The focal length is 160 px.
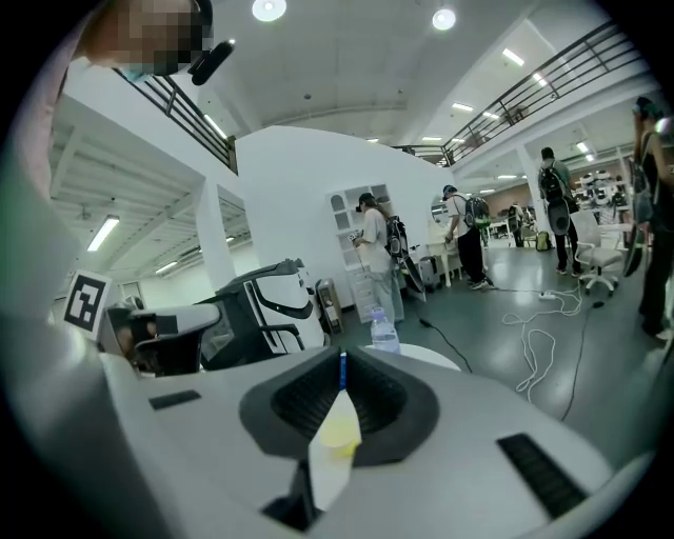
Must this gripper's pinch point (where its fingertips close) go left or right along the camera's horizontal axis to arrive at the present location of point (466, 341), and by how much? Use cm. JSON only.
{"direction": "right", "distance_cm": 107.9}

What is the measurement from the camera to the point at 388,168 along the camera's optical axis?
2.401m

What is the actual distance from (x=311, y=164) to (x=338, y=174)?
18.90 inches

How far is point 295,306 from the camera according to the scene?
1.190 meters

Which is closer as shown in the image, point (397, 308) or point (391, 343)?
point (391, 343)

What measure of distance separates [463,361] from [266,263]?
267.9 cm

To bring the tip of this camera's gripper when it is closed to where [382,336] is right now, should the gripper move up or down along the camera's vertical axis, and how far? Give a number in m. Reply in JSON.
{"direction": "down", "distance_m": 0.123}

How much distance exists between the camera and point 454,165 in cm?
357.3

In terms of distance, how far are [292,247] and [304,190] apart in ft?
3.085

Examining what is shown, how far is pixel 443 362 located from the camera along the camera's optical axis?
35.8cm

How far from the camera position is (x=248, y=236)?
4275 mm

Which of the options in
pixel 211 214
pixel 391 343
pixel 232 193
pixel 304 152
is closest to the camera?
pixel 391 343

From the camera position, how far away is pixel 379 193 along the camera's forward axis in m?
2.306

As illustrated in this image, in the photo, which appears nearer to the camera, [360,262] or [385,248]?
[385,248]

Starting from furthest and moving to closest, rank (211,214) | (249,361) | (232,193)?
(232,193), (211,214), (249,361)

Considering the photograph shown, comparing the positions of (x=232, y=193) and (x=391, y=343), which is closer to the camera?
(x=391, y=343)

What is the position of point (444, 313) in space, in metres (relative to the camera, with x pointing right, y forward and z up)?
(1.198, 1.653, -0.544)

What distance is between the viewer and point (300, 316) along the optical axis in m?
1.196

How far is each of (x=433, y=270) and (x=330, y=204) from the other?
185.7 cm

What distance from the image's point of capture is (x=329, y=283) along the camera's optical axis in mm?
1952

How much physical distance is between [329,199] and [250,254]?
3.365 m

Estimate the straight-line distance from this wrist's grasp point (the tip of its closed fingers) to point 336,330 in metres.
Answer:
1.947

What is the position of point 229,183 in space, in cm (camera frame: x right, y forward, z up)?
(-168.7, 187.3, 123.3)

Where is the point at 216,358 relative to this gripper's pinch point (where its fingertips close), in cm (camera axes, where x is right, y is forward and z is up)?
(-73.2, 59.1, -47.7)

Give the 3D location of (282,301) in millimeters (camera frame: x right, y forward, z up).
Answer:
(-460, 1138, -260)

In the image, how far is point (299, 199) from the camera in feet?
7.620

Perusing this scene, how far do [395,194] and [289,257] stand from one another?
2017 millimetres
